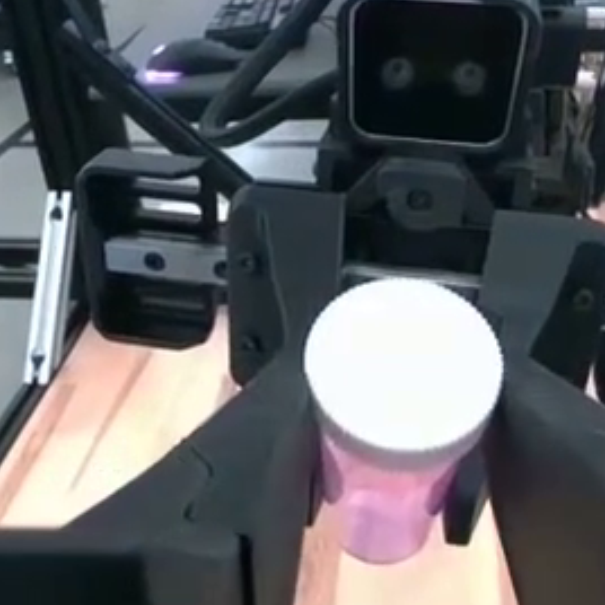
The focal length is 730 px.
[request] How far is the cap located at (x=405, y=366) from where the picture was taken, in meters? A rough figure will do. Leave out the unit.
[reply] 0.09
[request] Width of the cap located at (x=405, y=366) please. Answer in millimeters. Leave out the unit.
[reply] 25
